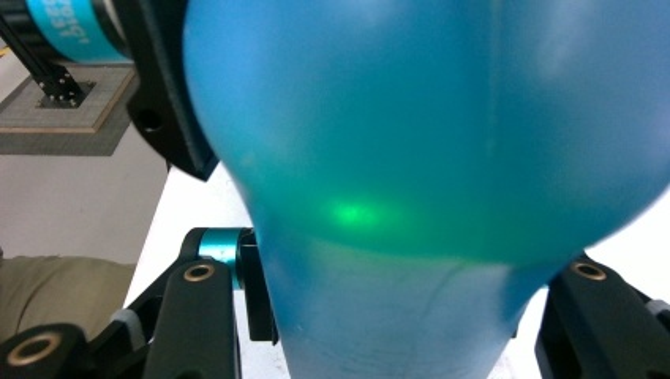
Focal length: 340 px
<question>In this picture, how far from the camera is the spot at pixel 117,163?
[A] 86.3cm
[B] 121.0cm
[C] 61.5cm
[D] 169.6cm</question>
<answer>[B]</answer>
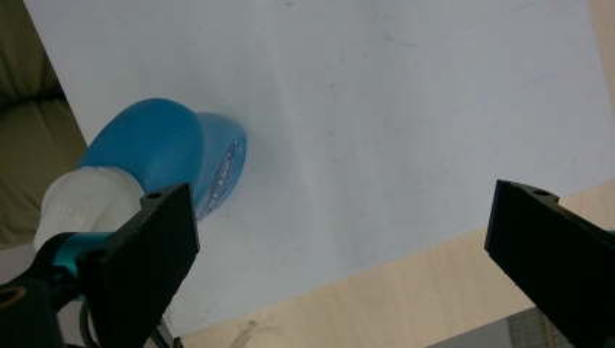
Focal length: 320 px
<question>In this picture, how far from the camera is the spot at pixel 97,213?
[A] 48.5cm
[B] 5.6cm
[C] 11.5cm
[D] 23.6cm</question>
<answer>[C]</answer>
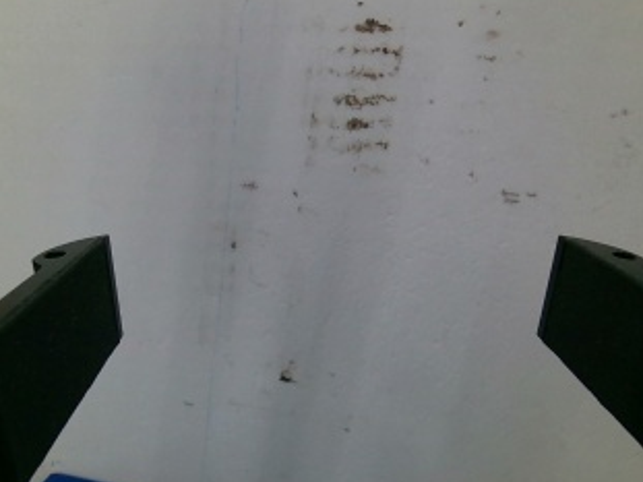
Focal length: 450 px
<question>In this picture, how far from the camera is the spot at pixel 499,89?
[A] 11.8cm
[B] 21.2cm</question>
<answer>[B]</answer>
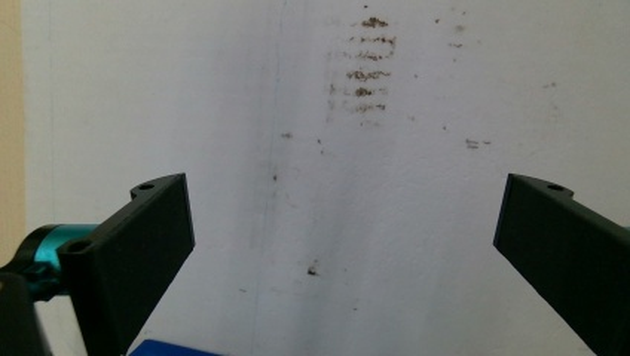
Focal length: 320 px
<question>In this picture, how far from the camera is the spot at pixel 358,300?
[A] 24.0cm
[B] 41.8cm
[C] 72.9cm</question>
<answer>[A]</answer>
